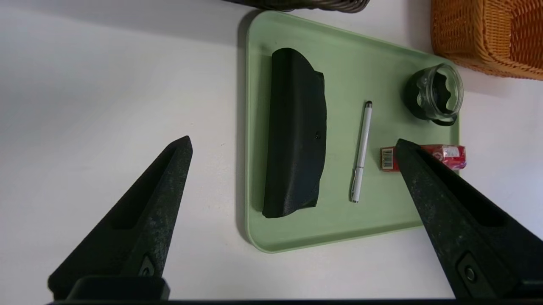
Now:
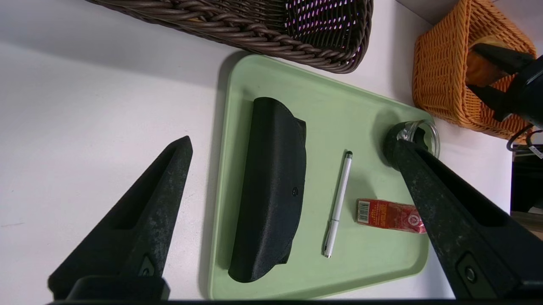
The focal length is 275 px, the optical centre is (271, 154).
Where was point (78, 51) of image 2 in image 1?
[115, 20]
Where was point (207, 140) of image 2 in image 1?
[233, 95]
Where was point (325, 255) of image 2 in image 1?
[352, 200]
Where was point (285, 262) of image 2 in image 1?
[314, 205]
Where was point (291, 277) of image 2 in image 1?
[321, 221]
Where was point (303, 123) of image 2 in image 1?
[321, 74]
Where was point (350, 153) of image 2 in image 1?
[370, 103]
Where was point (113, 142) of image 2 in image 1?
[152, 98]
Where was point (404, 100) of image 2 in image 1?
[423, 48]
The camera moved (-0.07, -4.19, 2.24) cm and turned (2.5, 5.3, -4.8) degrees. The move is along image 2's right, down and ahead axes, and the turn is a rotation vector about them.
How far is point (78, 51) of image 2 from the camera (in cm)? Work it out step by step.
Same point in image 1: (115, 20)
Lens distortion: small
With the camera's turn undone = (115, 20) rotated by (-2.5, -5.3, 4.8) degrees = (95, 13)
Disparity in y = 13 - 51 = -38 px
Pixels from centre = 13 - 154 = -141 px
Depth = (focal length · move down - pixels from centre · move ahead) / disparity = (275 · (-4.19) - (-141) · 2.24) / (-38) = (-1152.25 - (-315.84)) / (-38) = -836.41 / (-38) = 22.0 cm
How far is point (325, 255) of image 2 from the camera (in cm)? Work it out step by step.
Same point in image 1: (352, 200)
Lens distortion: small
With the camera's turn undone = (352, 200) rotated by (-2.5, -5.3, 4.8) degrees = (321, 217)
Disparity in y = 217 - 255 = -38 px
Pixels from centre = 217 - 154 = 63 px
Depth = (focal length · move down - pixels from centre · move ahead) / disparity = (275 · (-4.19) - 63 · 2.24) / (-38) = (-1152.25 - 141.12) / (-38) = -1293.37 / (-38) = 34.0 cm
